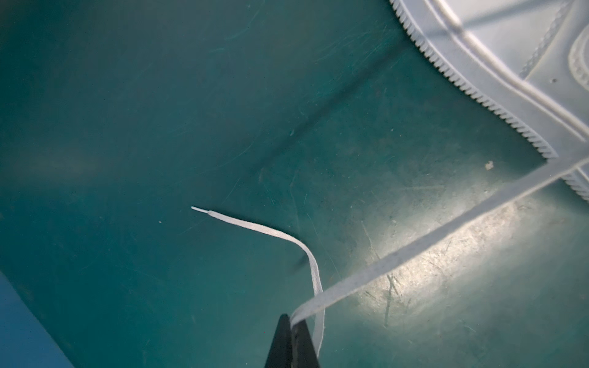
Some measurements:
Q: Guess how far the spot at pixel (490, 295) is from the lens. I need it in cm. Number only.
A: 16.4
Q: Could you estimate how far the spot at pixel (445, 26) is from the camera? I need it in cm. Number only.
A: 12.4
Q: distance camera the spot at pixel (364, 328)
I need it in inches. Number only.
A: 7.4
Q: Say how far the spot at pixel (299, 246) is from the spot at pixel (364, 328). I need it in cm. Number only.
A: 9.1
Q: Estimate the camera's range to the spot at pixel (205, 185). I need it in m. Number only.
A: 0.195
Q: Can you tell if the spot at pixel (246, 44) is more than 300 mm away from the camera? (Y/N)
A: N
